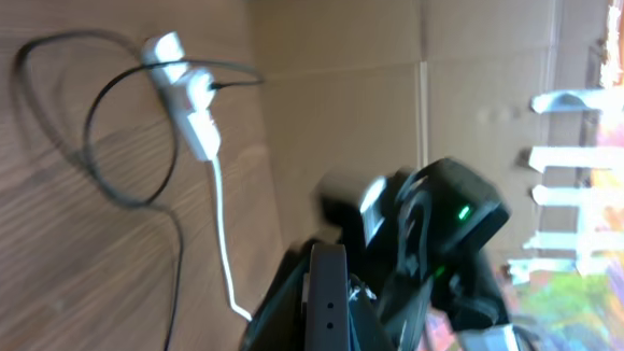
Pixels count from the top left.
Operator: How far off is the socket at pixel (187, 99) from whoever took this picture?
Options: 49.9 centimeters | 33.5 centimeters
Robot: 49.9 centimeters
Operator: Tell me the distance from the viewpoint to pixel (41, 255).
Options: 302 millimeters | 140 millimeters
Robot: 302 millimeters
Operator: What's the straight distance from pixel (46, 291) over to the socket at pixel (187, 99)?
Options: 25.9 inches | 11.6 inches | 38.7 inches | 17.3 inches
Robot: 11.6 inches
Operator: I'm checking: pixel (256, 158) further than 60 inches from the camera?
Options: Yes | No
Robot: No
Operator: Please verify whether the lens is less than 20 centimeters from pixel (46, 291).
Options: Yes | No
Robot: No
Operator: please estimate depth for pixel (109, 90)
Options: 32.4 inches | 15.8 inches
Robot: 15.8 inches
